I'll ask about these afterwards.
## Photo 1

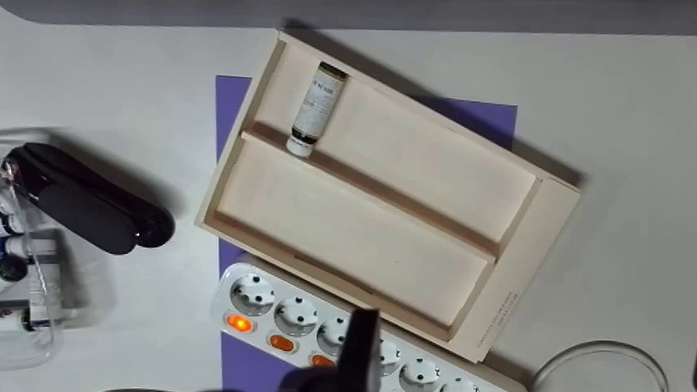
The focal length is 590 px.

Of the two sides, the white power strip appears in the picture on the right.
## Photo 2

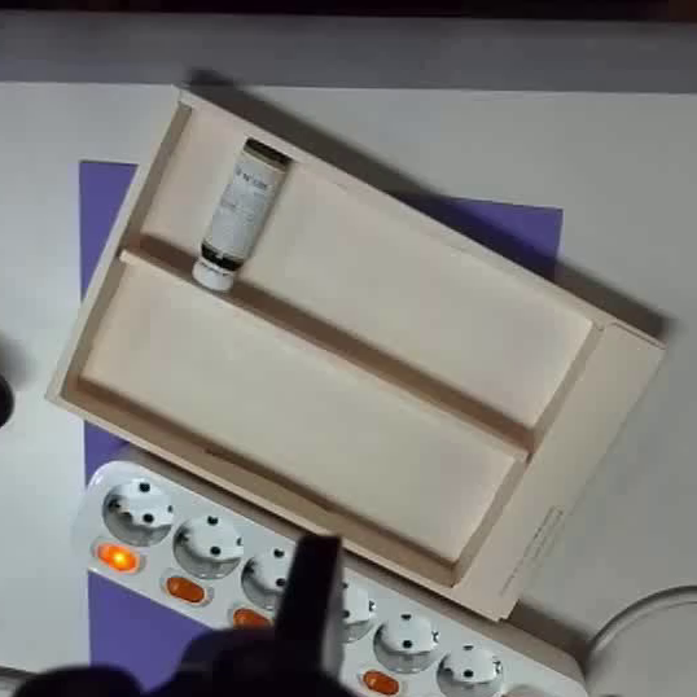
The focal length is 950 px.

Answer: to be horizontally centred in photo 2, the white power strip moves right.
